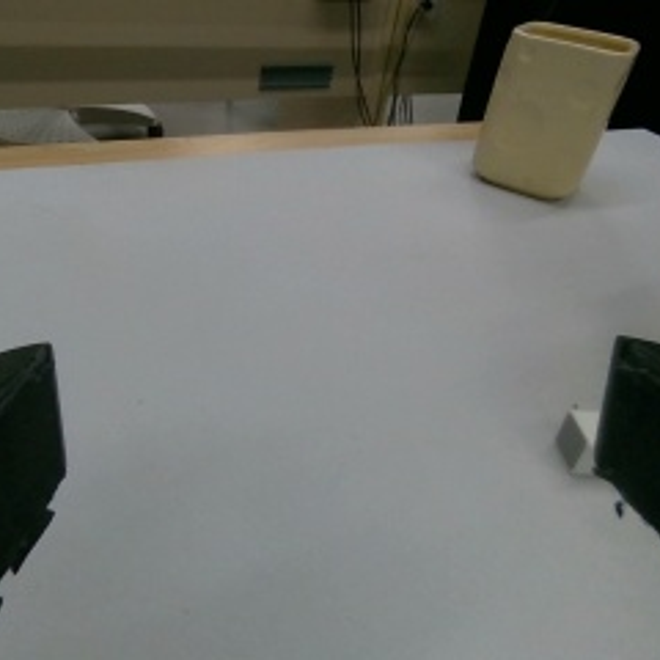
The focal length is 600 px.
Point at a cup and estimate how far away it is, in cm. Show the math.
Pixel: (554, 111)
Edges: (494, 89), (606, 126)
Span in the image = √((606 − 494)² + (126 − 89)²) = 118 px
Real span ≈ 8.2 cm
Distance = focal length × real span ÷ span in the image = 600 × 8.2 ÷ 118 = 41.7 cm
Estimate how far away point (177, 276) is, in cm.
32.5
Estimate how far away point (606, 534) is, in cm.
21.7
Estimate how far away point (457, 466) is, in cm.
23.6
